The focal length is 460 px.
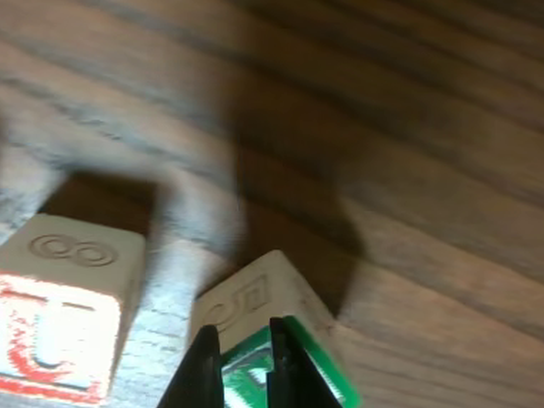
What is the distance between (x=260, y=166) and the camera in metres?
0.115

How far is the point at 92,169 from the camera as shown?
0.112 m

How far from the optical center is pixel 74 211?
0.116 meters

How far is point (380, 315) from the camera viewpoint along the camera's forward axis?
134 millimetres

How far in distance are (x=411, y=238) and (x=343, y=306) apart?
0.086 feet

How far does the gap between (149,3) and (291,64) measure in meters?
0.035

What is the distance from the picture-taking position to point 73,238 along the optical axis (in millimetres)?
107

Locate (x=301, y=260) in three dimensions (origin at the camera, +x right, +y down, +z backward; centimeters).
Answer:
(0.8, 1.5, -12.5)

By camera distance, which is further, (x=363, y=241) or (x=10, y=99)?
(x=363, y=241)

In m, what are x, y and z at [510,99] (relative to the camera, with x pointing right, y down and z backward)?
(0.057, -0.025, -0.115)

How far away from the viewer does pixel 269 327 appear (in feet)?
0.294

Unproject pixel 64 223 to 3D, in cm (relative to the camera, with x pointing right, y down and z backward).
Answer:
(-5.3, 0.5, -11.4)

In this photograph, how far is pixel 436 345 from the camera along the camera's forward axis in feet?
0.454

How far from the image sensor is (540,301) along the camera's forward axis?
136mm

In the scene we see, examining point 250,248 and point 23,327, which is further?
point 250,248

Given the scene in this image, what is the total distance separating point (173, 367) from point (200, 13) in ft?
0.319

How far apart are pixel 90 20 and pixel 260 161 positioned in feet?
0.168

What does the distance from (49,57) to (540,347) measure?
6.07 inches

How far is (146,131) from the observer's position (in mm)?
110

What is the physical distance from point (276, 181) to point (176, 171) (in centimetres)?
2.5

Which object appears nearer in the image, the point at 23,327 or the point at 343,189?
the point at 23,327
